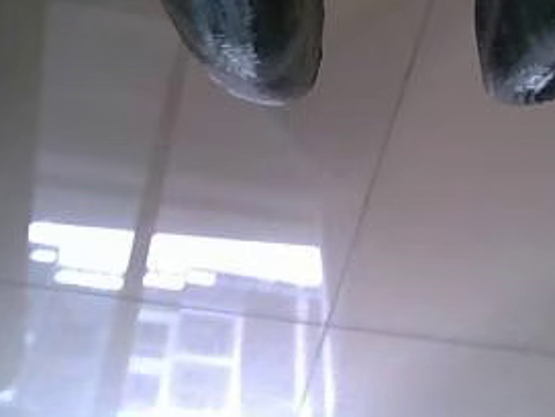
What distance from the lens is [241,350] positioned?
39.41 inches

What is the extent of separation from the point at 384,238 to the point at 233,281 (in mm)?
178

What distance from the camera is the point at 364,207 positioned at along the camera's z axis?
0.877 m

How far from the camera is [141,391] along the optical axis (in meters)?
1.038

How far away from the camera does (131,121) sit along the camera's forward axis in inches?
32.70

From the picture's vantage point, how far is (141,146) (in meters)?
0.842

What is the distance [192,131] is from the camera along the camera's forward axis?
83.2 cm

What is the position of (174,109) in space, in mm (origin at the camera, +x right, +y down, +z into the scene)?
(-103, -101, 823)

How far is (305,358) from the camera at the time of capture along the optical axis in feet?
3.325

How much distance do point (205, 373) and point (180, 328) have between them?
0.267 feet

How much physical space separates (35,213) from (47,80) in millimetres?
149

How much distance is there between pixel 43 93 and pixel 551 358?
0.685 m

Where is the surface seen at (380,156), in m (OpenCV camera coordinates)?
(0.107, -0.055, 0.841)

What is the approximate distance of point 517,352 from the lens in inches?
39.94

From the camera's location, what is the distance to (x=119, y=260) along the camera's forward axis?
3.002 feet

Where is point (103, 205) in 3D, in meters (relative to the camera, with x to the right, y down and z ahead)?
(-0.184, -0.005, 0.876)

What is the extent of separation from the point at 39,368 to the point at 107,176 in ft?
0.956

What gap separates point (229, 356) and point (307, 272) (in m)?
0.160
